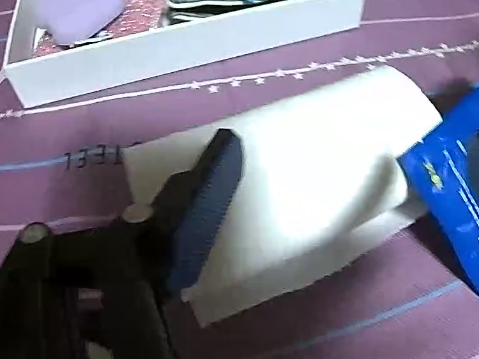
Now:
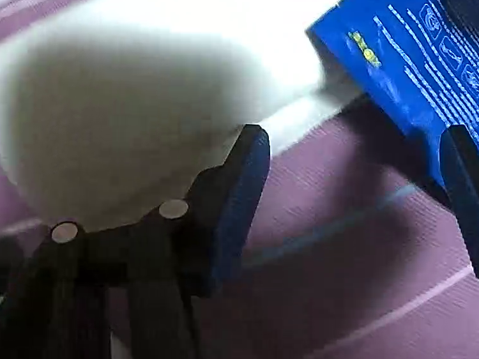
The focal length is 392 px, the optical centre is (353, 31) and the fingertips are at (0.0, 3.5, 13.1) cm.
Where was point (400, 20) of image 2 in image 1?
[463, 151]
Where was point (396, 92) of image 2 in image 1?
[451, 208]
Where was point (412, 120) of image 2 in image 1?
[459, 228]
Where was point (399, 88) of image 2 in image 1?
[454, 205]
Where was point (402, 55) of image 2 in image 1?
[459, 179]
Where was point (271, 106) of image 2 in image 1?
[363, 219]
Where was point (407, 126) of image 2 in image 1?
[455, 234]
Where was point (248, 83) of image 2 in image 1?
[352, 201]
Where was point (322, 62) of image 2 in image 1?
[402, 184]
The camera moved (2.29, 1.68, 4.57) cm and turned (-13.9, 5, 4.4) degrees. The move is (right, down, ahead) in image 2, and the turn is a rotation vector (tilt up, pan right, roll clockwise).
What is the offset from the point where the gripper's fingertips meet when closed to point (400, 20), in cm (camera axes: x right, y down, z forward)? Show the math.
In image 1: (463, 151)
Lens distortion: too large to triangulate
Depth by eye ≈ 14.6 cm
Right of the camera = (x - centre x) · depth / focal length = (400 - 353) · 14.6 / 392 = 1.8 cm
Down from the camera = (y - centre y) · depth / focal length = (20 - 31) · 14.6 / 392 = -0.4 cm
Offset = (right, down, depth) - fingertips = (1.8, -0.4, 14.6) - (0.0, 3.5, 13.1) = (1.8, -3.9, 1.5) cm
Between the fingers? no
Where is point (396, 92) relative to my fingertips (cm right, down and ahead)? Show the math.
In image 1: (451, 208)
Lens distortion: too large to triangulate
Depth by eye ≈ 13.4 cm
Right of the camera = (x - centre x) · depth / focal length = (396 - 353) · 13.4 / 392 = 1.5 cm
Down from the camera = (y - centre y) · depth / focal length = (92 - 31) · 13.4 / 392 = 2.1 cm
Offset = (right, down, depth) - fingertips = (1.5, 2.1, 13.4) - (0.0, 3.5, 13.1) = (1.5, -1.4, 0.3) cm
Between the fingers? maybe
